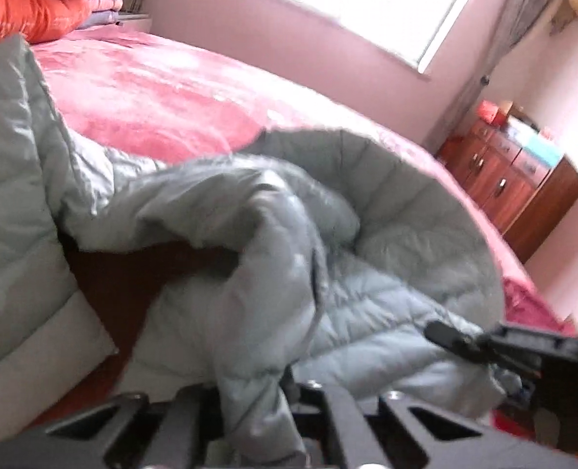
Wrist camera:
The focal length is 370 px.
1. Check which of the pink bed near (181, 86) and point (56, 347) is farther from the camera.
the pink bed near (181, 86)
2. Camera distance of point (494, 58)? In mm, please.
1933 mm
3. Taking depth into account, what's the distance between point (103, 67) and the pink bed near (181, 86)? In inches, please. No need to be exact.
7 in
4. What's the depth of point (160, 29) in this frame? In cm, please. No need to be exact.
199 cm
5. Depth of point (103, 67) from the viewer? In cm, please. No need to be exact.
64 cm
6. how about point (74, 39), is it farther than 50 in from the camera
no
